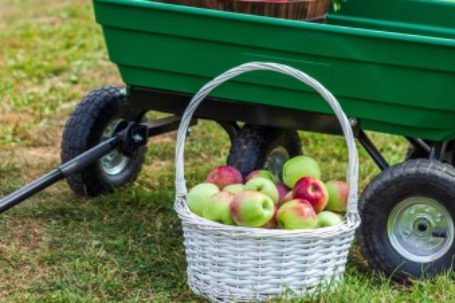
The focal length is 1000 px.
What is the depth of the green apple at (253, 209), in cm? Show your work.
Edge pixels: (230, 209), (276, 209)
Actual size ≈ 14.4 cm
Size in the image = 276 - 230 = 46 px
Depth = focal length · actual size / size in the image = 1000 · 14.4 / 46 = 313.0 cm
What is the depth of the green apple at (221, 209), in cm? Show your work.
Edge pixels: (224, 191), (224, 224)
Actual size ≈ 10.6 cm
Size in the image = 224 - 191 = 33 px
Depth = focal length · actual size / size in the image = 1000 · 10.6 / 33 = 321.2 cm
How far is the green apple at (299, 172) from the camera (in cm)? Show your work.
Edge pixels: (281, 178), (319, 165)
Actual size ≈ 13.9 cm
Size in the image = √((319 - 281)² + (178 - 165)²) = 40 px
Depth = focal length · actual size / size in the image = 1000 · 13.9 / 40 = 347.5 cm
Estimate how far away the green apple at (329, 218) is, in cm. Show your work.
Edge pixels: (317, 220), (343, 217)
Actual size ≈ 8.4 cm
Size in the image = √((343 - 317)² + (220 - 217)²) = 26 px
Depth = focal length · actual size / size in the image = 1000 · 8.4 / 26 = 323.1 cm
